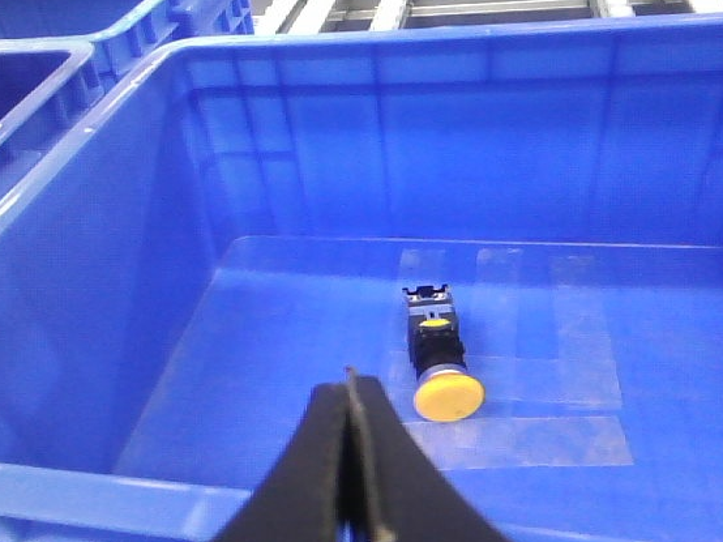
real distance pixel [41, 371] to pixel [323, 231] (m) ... 0.240
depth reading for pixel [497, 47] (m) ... 0.379
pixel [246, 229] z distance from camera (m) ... 0.505
